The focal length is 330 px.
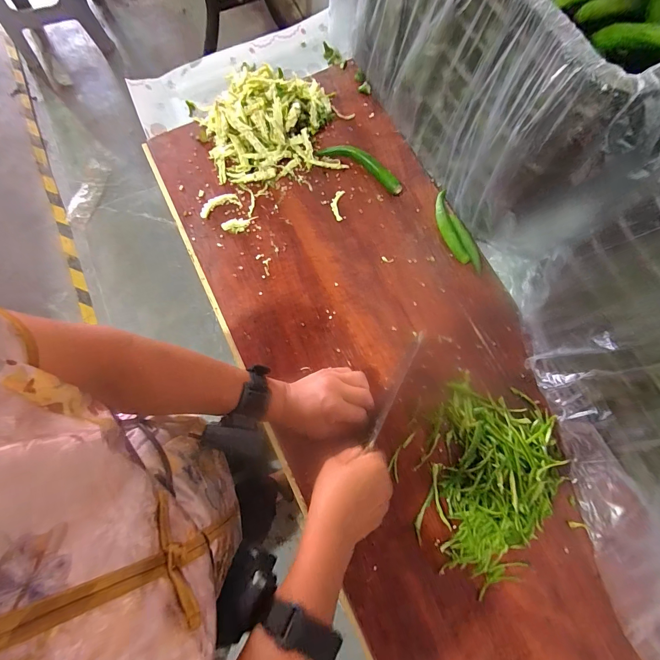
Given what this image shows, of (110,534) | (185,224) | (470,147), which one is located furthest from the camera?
(185,224)

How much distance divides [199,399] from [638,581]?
513 mm

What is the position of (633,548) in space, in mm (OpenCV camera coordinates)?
(336, 242, 371)

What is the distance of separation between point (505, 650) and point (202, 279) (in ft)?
2.022

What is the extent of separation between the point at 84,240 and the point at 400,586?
4.873 ft

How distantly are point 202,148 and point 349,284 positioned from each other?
13.04 inches

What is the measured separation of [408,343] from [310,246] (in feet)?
0.681

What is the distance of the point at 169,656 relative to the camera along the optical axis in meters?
0.186

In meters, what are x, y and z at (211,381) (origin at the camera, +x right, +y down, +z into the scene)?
(-0.126, 0.054, 0.356)

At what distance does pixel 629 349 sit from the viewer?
1.180 feet

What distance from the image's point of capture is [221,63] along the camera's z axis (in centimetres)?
56.5

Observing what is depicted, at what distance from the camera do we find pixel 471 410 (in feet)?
1.452

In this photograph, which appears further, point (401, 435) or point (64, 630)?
point (401, 435)

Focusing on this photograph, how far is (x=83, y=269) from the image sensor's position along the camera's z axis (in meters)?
1.245

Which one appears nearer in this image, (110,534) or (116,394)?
(110,534)

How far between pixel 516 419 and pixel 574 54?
39.2cm

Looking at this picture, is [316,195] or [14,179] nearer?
[316,195]

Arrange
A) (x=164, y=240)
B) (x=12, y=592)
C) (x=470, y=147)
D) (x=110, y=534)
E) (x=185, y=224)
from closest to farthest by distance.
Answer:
1. (x=12, y=592)
2. (x=110, y=534)
3. (x=470, y=147)
4. (x=185, y=224)
5. (x=164, y=240)

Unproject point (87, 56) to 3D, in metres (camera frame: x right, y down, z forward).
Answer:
(-1.023, -1.156, 1.414)

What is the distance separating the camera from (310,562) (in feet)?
0.946

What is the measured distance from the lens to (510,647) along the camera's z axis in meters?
0.395

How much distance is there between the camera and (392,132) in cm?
55.3

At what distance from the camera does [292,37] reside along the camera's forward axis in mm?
598
